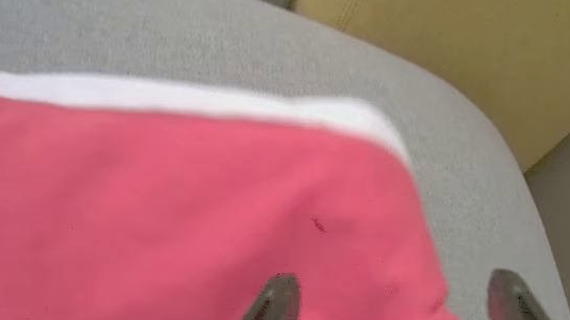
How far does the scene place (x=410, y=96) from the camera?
0.35m

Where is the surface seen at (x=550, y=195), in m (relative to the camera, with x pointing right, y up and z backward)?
(0.303, -0.036, -0.549)

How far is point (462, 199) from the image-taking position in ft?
0.96

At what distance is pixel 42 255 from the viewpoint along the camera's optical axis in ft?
0.62

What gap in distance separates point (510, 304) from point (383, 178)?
0.17 m

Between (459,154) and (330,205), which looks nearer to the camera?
(330,205)

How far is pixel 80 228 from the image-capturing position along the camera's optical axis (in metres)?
0.20

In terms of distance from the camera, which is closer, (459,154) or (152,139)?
(152,139)

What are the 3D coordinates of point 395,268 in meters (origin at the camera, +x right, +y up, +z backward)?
(0.049, -0.048, -0.222)

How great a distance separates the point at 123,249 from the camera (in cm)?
19.9

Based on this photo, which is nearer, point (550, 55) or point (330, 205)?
point (330, 205)

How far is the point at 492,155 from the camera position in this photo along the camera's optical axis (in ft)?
1.15

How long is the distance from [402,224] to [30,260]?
0.15m

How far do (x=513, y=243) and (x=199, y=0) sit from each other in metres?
0.23

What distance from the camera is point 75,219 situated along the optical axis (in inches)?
7.96

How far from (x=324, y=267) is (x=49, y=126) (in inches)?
4.70

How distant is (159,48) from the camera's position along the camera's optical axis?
0.28m

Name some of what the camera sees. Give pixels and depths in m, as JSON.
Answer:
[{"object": "folded red garment", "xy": [83, 300], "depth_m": 0.184}]
